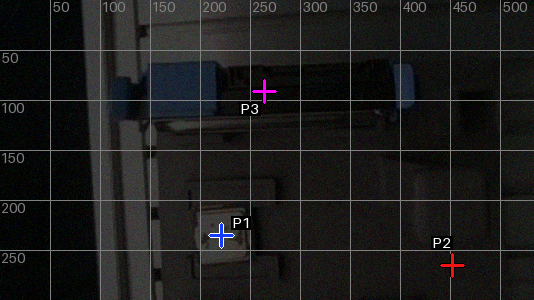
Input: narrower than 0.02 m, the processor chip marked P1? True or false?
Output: False
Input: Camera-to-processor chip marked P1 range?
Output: Approximately 0.355 m
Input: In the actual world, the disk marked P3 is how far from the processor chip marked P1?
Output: Approximately 0.162 m
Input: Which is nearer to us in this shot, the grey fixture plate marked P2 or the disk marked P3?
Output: The disk
